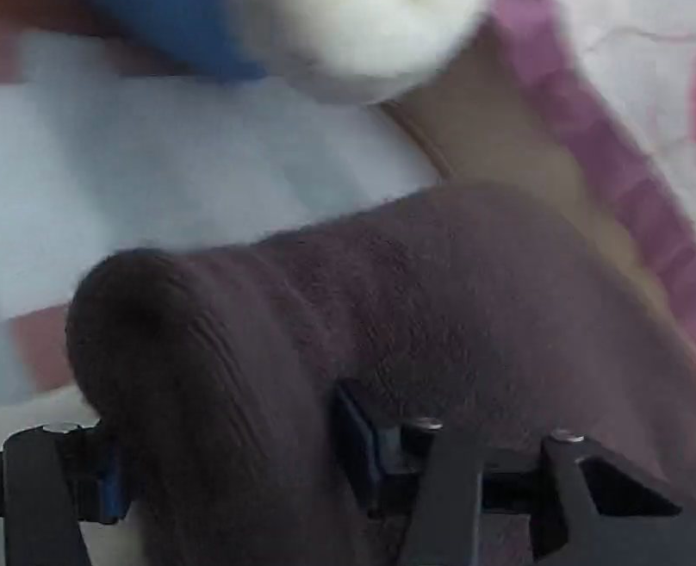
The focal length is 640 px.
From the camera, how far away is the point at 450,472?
3.70 inches

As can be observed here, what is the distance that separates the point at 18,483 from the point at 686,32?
496 millimetres

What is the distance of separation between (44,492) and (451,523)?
5.6 cm

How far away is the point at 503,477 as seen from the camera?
0.334 ft

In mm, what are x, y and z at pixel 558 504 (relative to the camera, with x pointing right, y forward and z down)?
(31, 85, 31)

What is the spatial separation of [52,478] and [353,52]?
259 mm

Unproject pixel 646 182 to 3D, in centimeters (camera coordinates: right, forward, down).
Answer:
(23.0, 45.2, -7.4)

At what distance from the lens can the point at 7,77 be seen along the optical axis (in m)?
0.311

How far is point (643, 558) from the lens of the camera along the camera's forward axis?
6.8 cm

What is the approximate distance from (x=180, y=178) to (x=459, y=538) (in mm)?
317

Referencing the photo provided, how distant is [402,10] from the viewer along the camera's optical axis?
0.967 feet

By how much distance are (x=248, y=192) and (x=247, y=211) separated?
1.8 cm

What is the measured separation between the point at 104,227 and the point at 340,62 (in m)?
0.143

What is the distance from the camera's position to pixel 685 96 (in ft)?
1.386

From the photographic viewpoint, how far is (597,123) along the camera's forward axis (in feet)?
1.517

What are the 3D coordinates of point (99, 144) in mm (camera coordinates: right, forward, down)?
(-136, 335, -78)

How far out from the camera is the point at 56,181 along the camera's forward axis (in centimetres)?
30.4

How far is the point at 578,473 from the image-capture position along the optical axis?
0.298 feet
